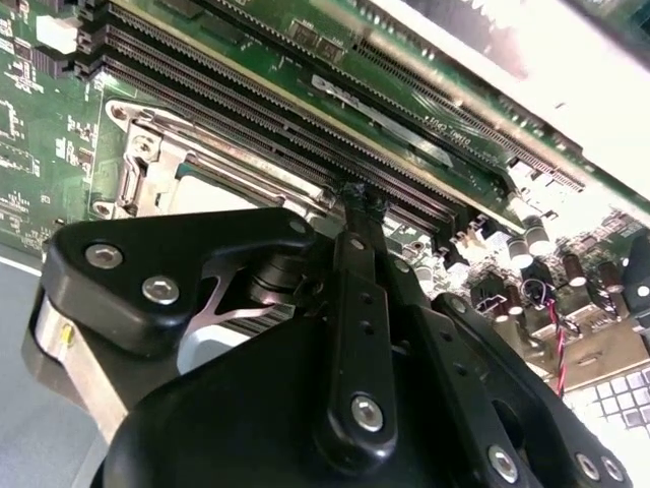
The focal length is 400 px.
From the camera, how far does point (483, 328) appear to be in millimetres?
111

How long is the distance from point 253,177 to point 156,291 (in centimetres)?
8.7

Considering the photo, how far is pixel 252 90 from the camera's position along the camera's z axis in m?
0.130

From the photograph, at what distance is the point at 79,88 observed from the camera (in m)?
0.137

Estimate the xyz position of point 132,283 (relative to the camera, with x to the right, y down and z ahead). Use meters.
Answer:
(-0.033, 0.007, 0.070)

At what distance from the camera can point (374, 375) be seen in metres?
0.069

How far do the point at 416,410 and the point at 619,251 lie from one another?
0.135 metres

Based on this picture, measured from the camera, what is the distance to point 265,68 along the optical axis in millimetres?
98

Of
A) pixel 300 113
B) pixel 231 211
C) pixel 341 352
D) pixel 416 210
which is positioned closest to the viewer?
pixel 341 352

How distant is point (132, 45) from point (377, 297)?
0.103 m

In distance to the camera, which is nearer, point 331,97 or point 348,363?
point 348,363

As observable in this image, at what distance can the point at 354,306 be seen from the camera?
86 mm

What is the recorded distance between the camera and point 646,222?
6.0 centimetres

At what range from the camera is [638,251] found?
15.6 cm

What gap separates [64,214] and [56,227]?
0.043 feet

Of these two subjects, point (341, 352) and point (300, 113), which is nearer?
point (341, 352)

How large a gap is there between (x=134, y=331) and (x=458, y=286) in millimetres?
154

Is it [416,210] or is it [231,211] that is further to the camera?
[416,210]

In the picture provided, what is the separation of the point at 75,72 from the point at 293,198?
0.080m

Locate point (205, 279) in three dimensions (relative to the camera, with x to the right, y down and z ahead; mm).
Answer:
(-28, 9, 97)

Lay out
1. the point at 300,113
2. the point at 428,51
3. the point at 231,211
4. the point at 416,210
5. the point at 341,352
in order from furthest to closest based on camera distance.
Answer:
the point at 416,210
the point at 300,113
the point at 231,211
the point at 341,352
the point at 428,51

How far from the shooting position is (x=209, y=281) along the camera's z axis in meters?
0.098

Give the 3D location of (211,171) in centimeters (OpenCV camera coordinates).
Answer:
(-4.2, -2.6, 15.1)
